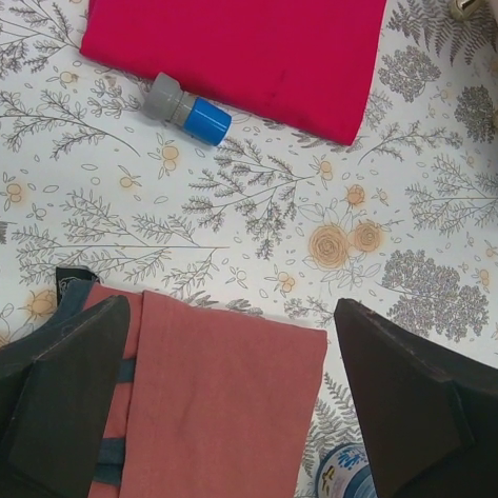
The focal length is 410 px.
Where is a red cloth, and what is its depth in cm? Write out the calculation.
Position in the image: (291, 62)
Endpoints: (88, 16), (372, 73)
Size in pixels = √((372 - 88)² + (73 - 16)²) = 290 px
Actual size ≈ 24.1 cm
Depth = focal length × actual size / size in pixels = 410 × 24.1 / 290 = 34.1 cm
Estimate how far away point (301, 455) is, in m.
0.324
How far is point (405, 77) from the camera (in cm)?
40.3
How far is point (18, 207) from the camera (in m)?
0.293
